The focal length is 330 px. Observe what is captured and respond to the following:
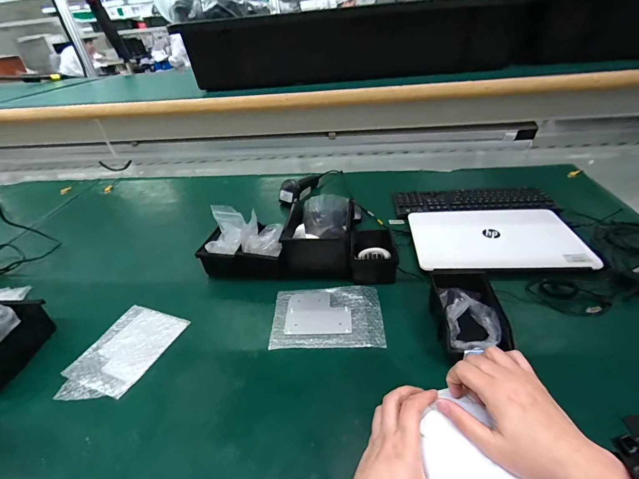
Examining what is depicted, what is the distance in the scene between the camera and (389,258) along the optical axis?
746 mm

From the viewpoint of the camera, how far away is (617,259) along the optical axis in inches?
29.52

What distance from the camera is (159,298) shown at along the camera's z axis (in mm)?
777

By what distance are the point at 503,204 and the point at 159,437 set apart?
974 millimetres

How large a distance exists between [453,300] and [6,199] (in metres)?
1.65

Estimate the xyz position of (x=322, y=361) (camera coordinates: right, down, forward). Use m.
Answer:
(0.006, 0.217, 0.588)

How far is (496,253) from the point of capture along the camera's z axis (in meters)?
0.83

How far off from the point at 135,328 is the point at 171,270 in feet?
0.63

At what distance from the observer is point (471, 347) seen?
563mm

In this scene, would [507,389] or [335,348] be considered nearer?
[507,389]

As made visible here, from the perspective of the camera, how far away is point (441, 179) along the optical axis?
1.37m

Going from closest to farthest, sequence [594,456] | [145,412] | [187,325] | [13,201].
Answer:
[594,456], [145,412], [187,325], [13,201]

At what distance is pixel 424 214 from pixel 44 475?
2.989ft

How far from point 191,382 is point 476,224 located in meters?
0.74

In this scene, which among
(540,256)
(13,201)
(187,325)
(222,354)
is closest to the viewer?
(222,354)

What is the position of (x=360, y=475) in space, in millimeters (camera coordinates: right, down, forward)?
(38, 219, 307)

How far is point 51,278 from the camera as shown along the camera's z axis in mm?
886

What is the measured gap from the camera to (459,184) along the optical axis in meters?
1.33

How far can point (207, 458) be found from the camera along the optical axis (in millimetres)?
490

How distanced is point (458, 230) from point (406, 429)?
2.140 ft

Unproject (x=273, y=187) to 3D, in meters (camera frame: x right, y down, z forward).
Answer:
(-0.176, -0.198, 1.263)

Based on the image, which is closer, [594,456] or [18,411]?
[594,456]

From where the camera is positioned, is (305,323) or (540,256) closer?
(305,323)
